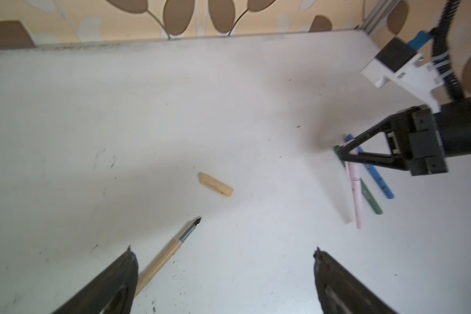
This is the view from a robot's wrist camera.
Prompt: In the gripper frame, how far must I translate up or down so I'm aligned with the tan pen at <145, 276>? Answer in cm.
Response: Down by 14.1 cm

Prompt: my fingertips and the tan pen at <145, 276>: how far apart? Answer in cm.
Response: About 19.2 cm

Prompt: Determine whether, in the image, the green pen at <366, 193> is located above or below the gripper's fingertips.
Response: Above

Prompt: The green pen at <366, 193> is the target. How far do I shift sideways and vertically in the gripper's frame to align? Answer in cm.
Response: Right by 26.6 cm, then down by 11.3 cm

